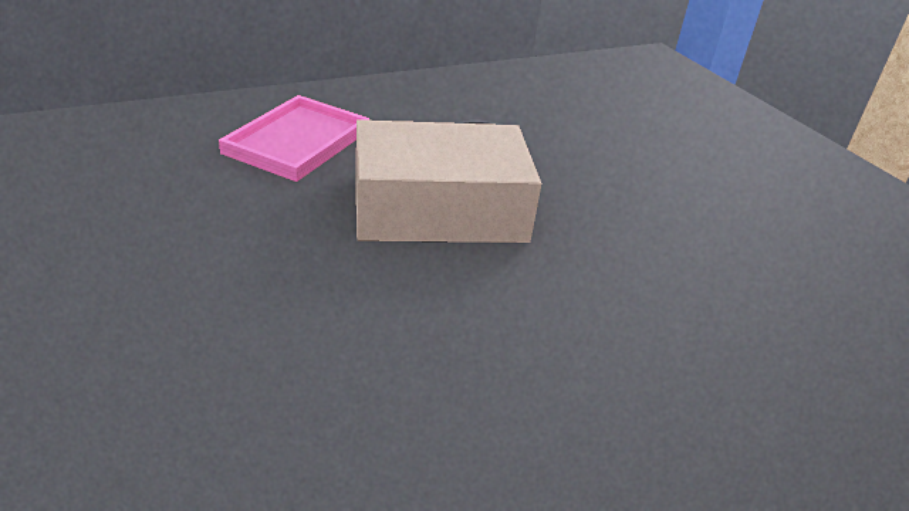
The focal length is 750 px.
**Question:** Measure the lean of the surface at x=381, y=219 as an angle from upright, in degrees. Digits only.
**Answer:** 0

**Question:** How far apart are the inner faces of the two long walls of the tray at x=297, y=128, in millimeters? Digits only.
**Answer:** 64

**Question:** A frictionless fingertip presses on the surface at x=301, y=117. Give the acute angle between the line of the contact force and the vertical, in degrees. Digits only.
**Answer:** 0

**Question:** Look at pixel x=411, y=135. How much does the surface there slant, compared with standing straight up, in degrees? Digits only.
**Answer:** 90

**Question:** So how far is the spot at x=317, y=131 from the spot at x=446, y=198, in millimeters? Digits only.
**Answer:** 178

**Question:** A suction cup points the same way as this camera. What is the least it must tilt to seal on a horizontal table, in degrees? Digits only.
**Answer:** 54

